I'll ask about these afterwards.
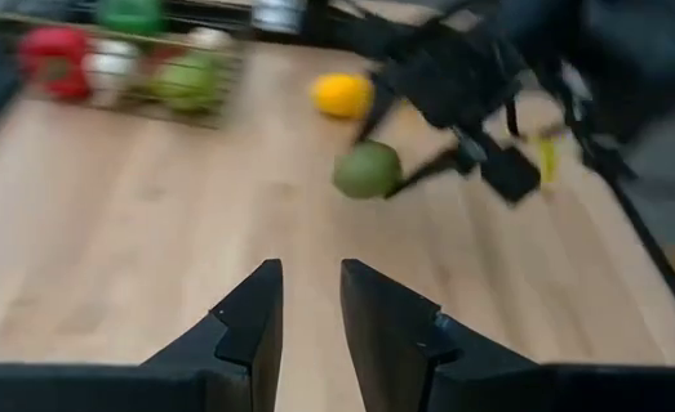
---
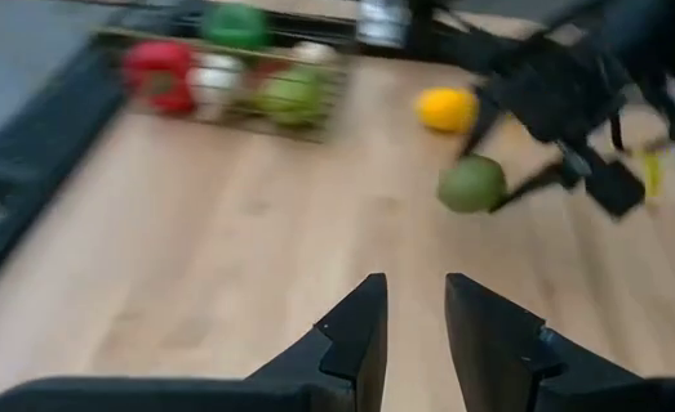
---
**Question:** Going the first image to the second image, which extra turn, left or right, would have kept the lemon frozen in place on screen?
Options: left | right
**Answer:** right

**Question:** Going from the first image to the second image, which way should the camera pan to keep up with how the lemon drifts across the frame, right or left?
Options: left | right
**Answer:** right

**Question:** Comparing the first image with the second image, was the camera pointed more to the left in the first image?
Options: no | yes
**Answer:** no

